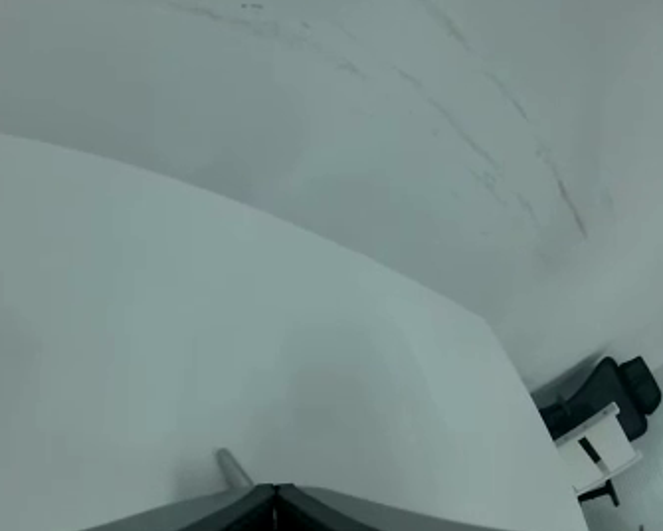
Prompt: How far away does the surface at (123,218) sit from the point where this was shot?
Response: It's roughly 179 mm from the lens.

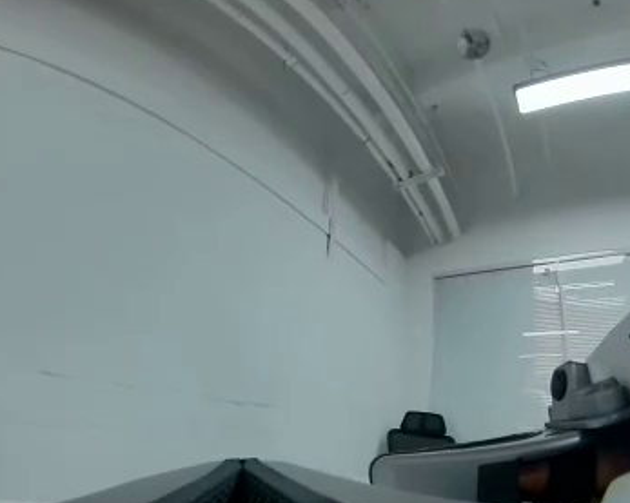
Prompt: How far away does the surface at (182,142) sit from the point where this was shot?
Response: It's roughly 1090 mm from the lens.

